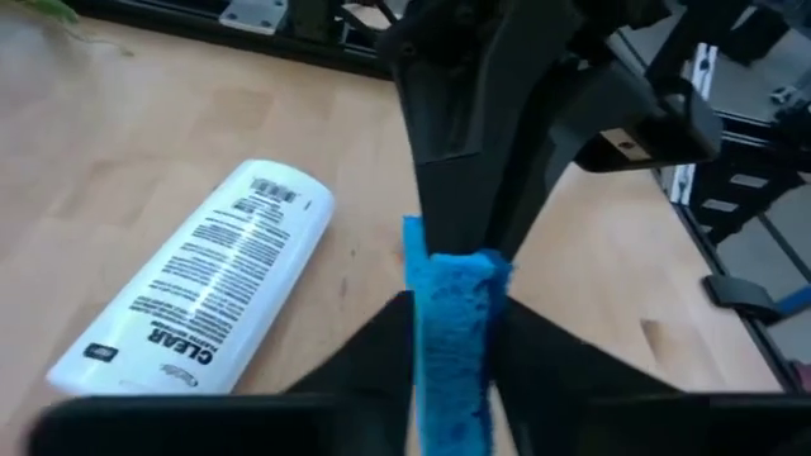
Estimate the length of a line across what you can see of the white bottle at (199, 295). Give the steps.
True size ≈ 6.8 cm
Endpoints: (155, 255), (257, 346)
Apparent size = sqrt((257 - 155)^2 + (346 - 255)^2) = 137 px
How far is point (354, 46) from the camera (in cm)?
40.1
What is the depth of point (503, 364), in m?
0.089
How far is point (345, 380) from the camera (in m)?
0.061
